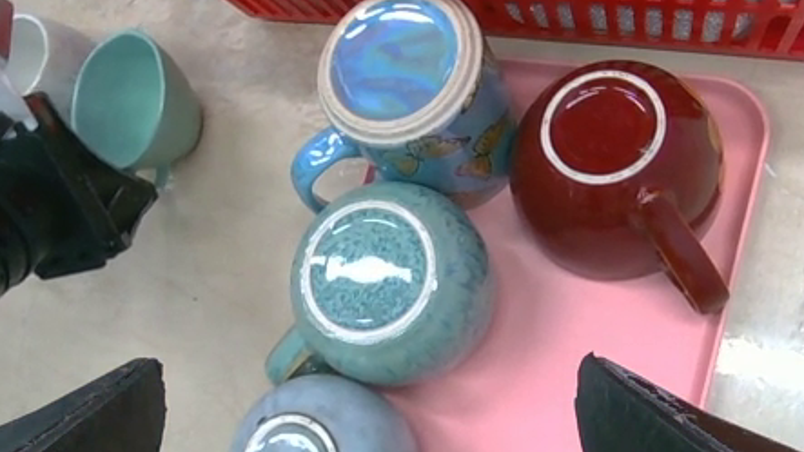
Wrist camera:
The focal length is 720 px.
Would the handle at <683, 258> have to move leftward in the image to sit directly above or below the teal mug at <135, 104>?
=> Yes
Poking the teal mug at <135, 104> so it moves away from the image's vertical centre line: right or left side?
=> Right
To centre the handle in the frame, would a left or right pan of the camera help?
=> Right
